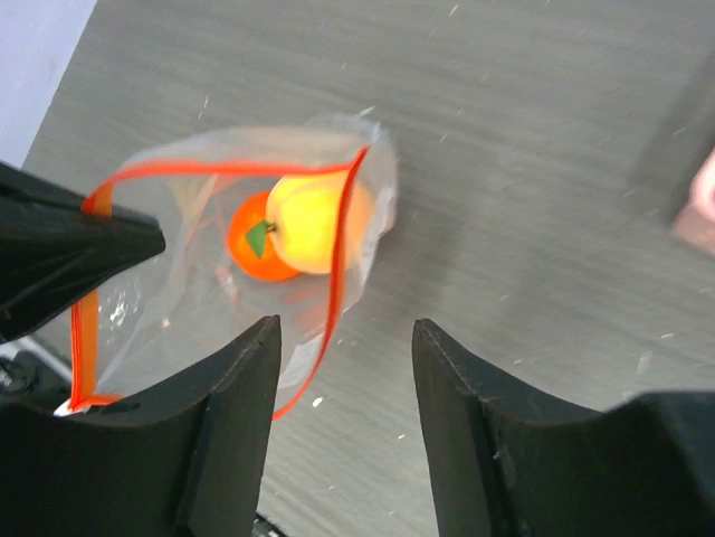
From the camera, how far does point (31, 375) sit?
0.492m

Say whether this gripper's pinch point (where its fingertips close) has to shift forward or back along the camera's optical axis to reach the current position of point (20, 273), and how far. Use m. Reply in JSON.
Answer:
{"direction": "forward", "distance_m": 0.023}

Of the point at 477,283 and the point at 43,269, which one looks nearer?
the point at 43,269

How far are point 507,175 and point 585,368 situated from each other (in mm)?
162

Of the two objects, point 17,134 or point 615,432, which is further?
point 17,134

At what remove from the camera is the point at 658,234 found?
1.044 feet

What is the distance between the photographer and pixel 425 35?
1.320 ft

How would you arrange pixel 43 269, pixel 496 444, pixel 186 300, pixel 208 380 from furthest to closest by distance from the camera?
1. pixel 186 300
2. pixel 43 269
3. pixel 208 380
4. pixel 496 444

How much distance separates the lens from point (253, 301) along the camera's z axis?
42.6 centimetres

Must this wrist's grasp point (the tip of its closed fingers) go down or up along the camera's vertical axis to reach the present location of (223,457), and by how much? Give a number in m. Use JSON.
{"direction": "down", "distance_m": 0.017}

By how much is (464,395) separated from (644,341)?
30.0 centimetres

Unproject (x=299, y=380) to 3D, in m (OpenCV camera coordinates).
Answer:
(-0.047, 0.097, 0.398)

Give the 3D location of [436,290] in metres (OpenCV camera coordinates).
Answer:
(0.071, 0.014, 0.368)

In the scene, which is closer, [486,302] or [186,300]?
[486,302]

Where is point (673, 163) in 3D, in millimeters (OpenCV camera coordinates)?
(238, -81, 321)

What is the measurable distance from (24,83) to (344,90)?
0.462 metres

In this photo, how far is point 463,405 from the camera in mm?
79

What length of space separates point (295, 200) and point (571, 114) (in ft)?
0.773

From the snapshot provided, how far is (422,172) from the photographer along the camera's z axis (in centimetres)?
38.5

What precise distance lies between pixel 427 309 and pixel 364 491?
16.1 centimetres

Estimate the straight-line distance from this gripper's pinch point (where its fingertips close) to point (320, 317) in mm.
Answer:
252

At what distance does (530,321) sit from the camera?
34.0 centimetres

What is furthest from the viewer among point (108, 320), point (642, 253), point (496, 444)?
point (108, 320)

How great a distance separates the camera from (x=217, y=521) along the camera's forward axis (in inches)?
3.16

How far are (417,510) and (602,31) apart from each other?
1.353 feet

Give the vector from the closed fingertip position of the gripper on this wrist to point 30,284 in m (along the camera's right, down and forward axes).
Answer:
(-0.129, -0.013, 0.028)

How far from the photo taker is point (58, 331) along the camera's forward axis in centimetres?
51.0
